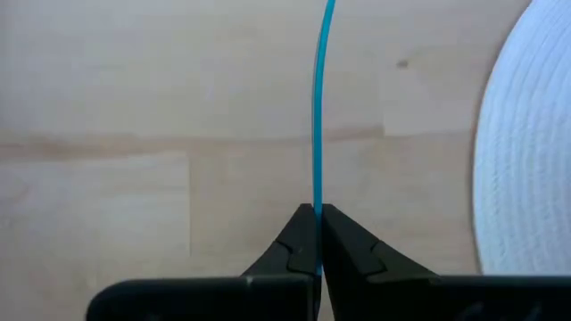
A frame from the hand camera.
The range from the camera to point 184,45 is 0.142 m.
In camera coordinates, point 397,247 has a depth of 0.120 m.
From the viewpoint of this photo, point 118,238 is 0.126 m away.
